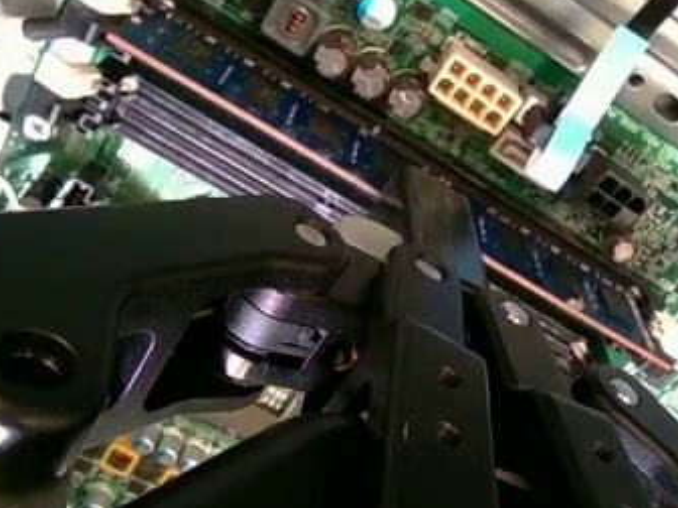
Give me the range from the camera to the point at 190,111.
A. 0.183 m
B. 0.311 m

A.

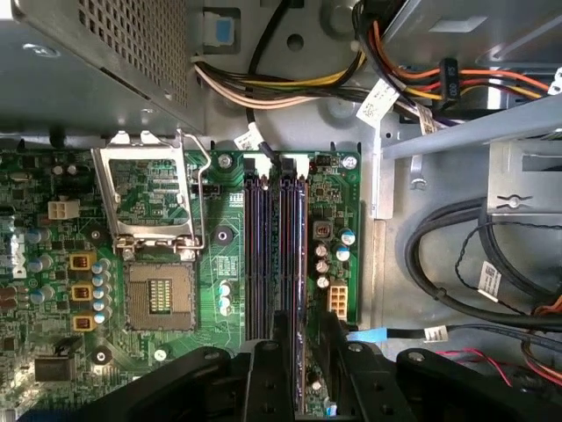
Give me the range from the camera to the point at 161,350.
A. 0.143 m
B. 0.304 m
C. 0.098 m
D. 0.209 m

D.

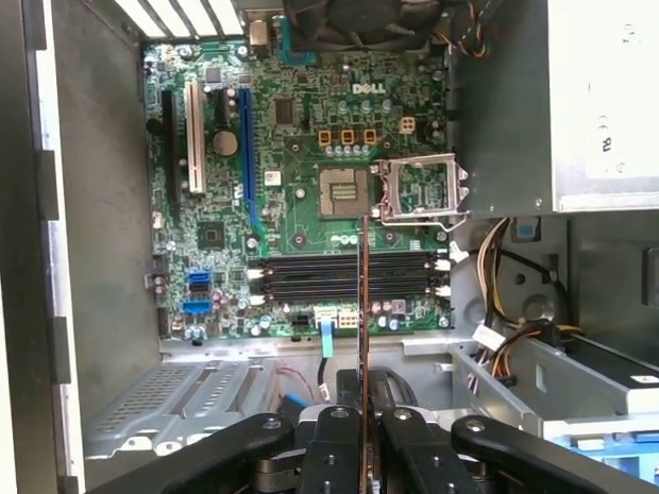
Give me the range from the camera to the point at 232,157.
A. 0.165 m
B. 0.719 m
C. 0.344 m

C.

